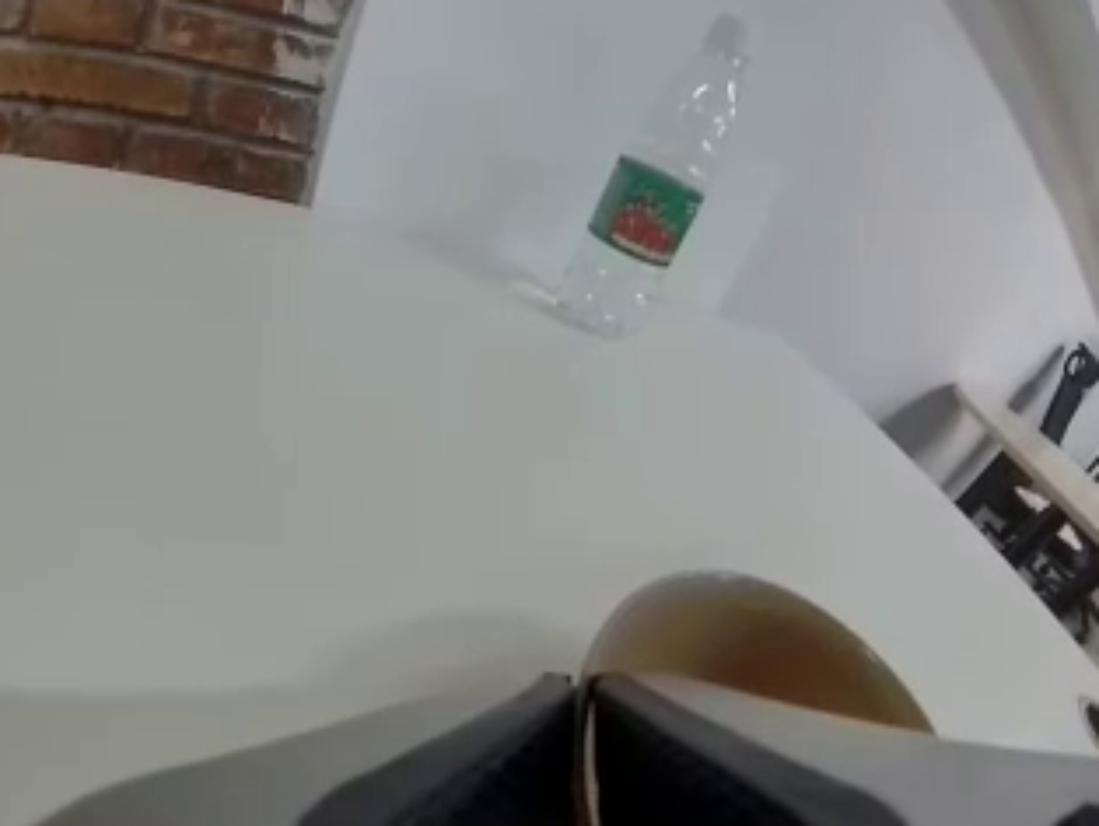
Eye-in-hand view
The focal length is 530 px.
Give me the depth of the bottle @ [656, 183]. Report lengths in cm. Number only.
31.6
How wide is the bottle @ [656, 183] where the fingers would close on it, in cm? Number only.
5.9
